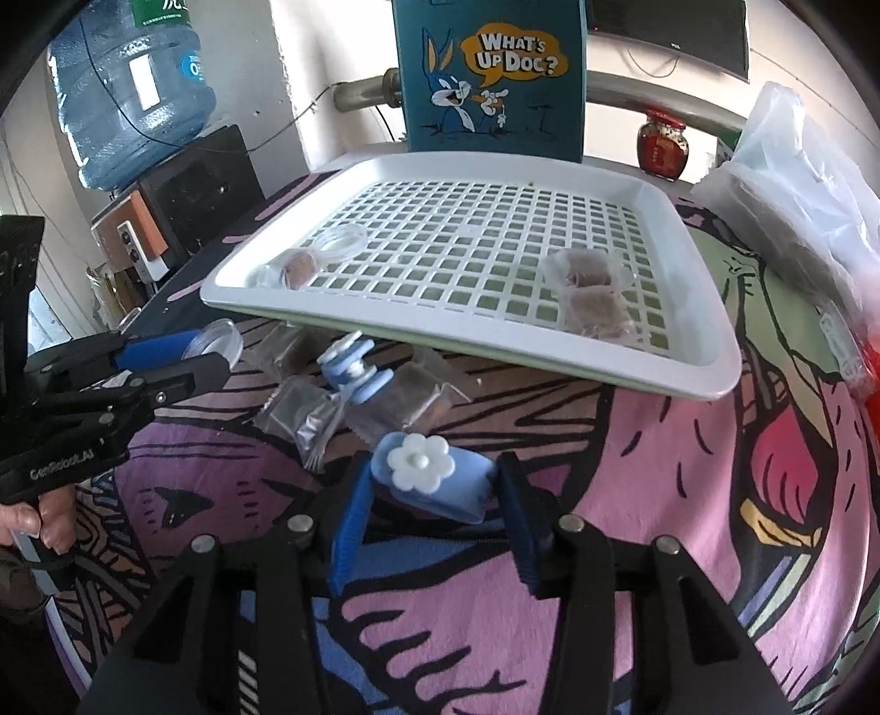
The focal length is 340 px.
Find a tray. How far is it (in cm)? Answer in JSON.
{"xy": [460, 227], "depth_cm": 23.2}
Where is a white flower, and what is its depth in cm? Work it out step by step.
Location: (419, 462)
Opposite edges: (387, 461), (455, 466)
Size in pixels = √((455 - 387)² + (466 - 461)²) = 68 px
Physical size ≈ 2.2 cm
Depth = focal length · physical size / size in pixels = 340 · 2.2 / 68 = 11.0 cm
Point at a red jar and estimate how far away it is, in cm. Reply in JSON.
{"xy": [661, 145], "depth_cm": 31.1}
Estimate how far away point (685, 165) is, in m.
0.317
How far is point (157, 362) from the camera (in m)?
0.140
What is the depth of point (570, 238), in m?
0.211
